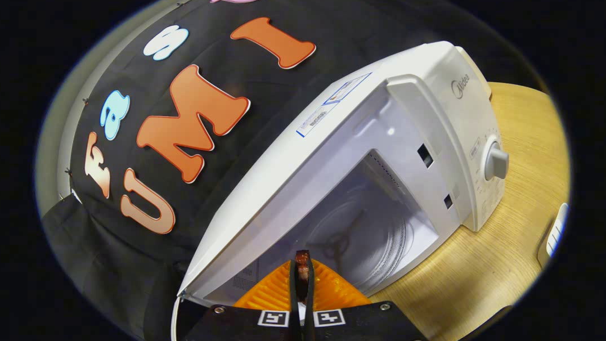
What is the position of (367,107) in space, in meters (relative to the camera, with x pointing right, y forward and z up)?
(0.040, 0.101, 0.045)

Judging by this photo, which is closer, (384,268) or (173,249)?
(384,268)

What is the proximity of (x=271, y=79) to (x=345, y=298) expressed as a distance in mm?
604

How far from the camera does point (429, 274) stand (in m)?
0.17

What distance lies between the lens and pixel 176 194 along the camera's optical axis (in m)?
0.55

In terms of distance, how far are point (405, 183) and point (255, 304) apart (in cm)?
14.2

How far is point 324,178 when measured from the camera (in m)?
0.11

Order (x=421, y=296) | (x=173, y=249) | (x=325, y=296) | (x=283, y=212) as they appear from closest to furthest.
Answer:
1. (x=325, y=296)
2. (x=283, y=212)
3. (x=421, y=296)
4. (x=173, y=249)

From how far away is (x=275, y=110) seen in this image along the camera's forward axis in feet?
1.75

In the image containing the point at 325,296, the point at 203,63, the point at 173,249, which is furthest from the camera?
the point at 173,249

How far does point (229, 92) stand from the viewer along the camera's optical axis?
1.589 feet

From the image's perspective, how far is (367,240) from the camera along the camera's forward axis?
26.1 cm

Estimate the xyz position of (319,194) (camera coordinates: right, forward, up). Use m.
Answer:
(0.011, 0.113, -0.017)

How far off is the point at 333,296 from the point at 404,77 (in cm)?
15.2

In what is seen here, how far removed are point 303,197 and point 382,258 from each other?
19.8 centimetres

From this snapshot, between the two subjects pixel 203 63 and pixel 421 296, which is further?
pixel 203 63

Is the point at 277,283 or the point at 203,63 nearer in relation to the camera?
the point at 277,283

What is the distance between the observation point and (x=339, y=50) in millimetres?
497

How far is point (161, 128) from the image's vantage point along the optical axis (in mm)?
457

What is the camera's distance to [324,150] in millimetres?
105

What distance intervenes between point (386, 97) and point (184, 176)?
2.095 feet

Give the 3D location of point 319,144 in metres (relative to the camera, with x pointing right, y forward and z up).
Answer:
(0.010, 0.104, 0.017)

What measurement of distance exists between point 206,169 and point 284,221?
532mm
